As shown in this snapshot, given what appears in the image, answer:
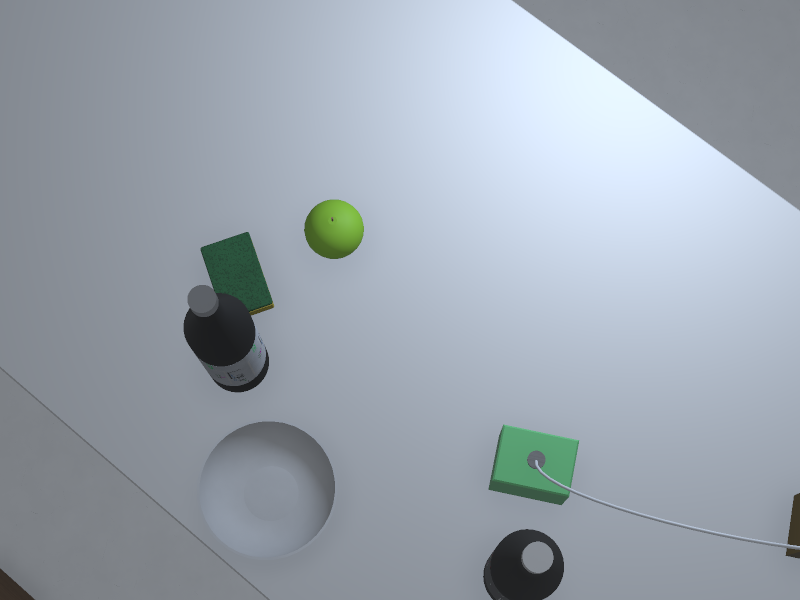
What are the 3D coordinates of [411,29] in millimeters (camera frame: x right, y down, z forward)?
(15, -359, 1780)

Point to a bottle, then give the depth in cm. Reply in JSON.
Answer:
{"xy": [524, 567], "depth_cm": 131.4}

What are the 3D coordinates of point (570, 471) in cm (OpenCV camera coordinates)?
(19.6, 19.7, 153.7)

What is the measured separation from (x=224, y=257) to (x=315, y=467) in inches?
11.29

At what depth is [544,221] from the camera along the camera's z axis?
1708 mm

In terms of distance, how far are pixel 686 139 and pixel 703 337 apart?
10.39 inches

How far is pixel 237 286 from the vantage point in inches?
65.43

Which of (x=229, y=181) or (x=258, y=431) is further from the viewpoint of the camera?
(x=229, y=181)

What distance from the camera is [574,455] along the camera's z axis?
154.1 centimetres

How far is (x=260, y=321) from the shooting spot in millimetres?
1677

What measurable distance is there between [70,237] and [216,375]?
0.300 metres

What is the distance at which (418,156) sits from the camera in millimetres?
1732

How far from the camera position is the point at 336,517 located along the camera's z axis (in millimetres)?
1612

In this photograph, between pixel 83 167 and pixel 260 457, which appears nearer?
pixel 260 457

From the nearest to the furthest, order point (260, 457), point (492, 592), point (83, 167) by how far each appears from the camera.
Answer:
point (492, 592) → point (260, 457) → point (83, 167)

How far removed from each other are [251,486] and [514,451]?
324 millimetres

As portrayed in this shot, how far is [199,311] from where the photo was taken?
53.91 inches

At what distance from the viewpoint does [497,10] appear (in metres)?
1.786
